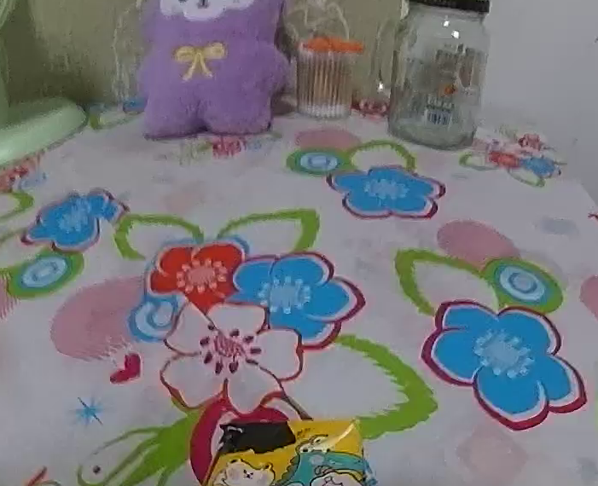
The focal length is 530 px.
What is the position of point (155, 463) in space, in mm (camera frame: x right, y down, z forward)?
(-55, 81, 180)

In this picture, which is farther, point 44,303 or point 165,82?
point 165,82

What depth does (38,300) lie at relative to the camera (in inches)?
10.55

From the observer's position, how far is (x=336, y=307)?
0.853 ft

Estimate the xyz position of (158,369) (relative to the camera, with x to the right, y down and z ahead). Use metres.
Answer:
(-0.063, 0.055, 0.223)

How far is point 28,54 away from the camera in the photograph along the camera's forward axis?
0.570 metres

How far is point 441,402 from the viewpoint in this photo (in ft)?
0.679

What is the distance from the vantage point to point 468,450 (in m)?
0.185

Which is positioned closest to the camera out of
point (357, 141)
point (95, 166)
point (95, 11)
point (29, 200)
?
point (29, 200)

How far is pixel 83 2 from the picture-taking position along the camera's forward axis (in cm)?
53.7

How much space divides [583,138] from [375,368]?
0.506 meters

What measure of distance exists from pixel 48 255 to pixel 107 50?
36.2 cm

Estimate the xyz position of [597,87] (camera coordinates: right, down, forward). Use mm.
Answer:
(345, -205, 536)

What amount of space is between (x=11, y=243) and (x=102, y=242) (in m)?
0.073

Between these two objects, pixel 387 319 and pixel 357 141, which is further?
pixel 357 141

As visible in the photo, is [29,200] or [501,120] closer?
[29,200]

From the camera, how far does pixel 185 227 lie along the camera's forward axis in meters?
0.328

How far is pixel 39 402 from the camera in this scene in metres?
0.205

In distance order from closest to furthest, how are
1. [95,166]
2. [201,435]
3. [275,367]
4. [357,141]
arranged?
[201,435], [275,367], [95,166], [357,141]

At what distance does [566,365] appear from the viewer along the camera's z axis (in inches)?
8.92

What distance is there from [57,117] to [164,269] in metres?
0.317

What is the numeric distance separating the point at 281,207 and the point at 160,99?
0.617 ft

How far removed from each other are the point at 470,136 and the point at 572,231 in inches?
5.80
